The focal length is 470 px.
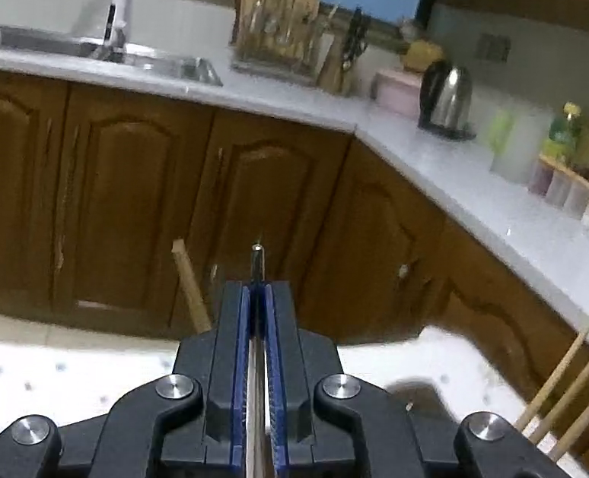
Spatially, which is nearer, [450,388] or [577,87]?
[450,388]

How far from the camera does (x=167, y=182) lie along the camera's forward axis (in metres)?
1.09

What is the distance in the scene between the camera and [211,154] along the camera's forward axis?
108.7 centimetres

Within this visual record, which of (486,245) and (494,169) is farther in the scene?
(494,169)

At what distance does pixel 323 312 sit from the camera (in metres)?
1.21

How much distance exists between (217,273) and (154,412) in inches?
47.20

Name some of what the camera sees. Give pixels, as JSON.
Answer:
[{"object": "thin flat utensil", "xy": [256, 416]}]

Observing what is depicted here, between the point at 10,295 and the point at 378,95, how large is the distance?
1359 millimetres

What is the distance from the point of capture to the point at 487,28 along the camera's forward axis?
145.7 centimetres

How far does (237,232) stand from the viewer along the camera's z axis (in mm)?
1207

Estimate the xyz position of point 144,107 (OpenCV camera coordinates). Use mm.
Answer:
(-337, -293, 991)

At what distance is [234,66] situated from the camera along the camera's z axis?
144.0 cm

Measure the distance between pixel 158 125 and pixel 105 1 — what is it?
0.65 meters

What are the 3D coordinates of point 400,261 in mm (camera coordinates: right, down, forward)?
(209, 46, 910)

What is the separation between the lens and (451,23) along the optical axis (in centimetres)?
166.3

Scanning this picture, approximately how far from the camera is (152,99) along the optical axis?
3.234 ft

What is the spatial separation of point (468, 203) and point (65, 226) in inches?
36.38

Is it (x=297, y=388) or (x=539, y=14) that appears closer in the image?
(x=297, y=388)
